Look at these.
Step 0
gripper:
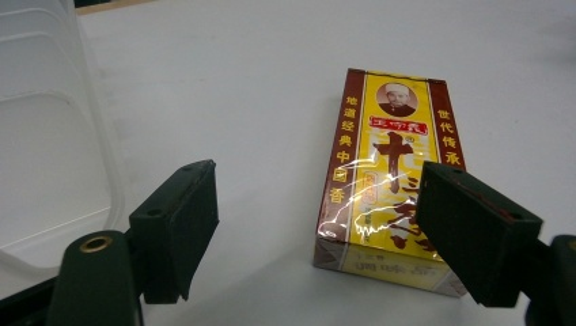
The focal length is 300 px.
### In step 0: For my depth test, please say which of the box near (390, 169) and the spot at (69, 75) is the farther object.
the spot at (69, 75)

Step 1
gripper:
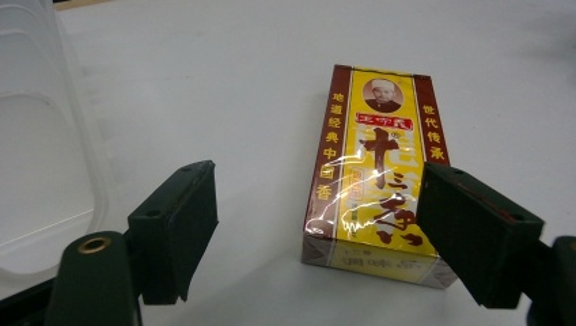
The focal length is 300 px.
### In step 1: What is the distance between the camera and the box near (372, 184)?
120 millimetres

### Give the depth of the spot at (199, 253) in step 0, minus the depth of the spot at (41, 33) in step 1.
-159 millimetres

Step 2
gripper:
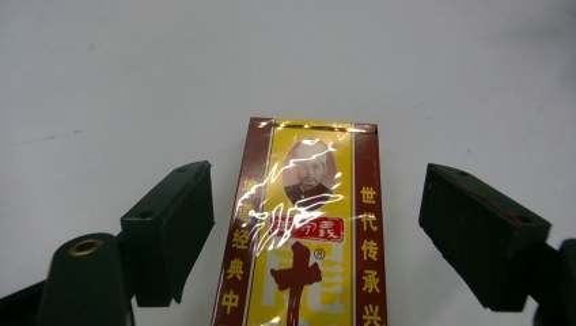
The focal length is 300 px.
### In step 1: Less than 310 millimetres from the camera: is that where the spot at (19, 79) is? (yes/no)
yes

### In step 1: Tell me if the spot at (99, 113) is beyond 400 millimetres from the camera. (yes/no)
no

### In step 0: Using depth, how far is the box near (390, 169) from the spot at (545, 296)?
71 millimetres

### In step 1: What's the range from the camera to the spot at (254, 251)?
126 millimetres

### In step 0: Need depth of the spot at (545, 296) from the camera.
59 millimetres

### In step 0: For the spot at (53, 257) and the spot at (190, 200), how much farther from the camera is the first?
53 millimetres

